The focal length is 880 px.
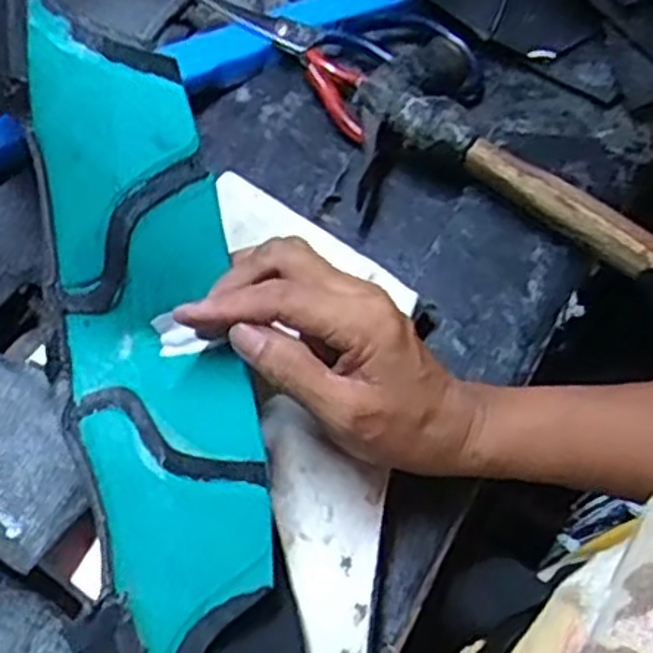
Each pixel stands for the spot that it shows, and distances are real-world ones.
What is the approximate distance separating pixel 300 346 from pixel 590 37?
1.015 feet

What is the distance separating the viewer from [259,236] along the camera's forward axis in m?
0.48

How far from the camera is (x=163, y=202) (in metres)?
0.38

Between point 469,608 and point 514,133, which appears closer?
point 469,608

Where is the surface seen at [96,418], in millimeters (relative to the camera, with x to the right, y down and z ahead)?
(-102, 41, 383)

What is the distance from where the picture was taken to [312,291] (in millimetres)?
363

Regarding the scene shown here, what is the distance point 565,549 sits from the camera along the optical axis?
1.819ft

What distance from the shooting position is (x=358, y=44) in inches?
22.05

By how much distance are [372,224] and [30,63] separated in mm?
211

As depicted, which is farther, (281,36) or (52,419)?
(281,36)

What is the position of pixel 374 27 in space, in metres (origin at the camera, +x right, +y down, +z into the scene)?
(0.030, -0.189, 0.567)

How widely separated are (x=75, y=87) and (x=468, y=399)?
21.5cm

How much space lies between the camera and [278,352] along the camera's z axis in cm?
35.4

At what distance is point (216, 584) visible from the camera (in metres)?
0.35

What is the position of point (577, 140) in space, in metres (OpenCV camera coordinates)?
(0.154, -0.114, 0.550)

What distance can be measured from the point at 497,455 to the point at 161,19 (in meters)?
0.35

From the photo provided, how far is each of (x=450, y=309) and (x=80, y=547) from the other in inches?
9.01

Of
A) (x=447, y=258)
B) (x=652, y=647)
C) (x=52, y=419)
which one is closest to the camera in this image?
(x=652, y=647)

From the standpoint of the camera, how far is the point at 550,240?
0.51 metres

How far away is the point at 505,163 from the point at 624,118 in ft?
0.36

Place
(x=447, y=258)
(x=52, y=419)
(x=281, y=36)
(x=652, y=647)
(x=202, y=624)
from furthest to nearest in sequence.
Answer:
(x=281, y=36), (x=447, y=258), (x=52, y=419), (x=202, y=624), (x=652, y=647)

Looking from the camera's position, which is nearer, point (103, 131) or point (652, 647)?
point (652, 647)

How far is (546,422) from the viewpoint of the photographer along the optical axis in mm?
391
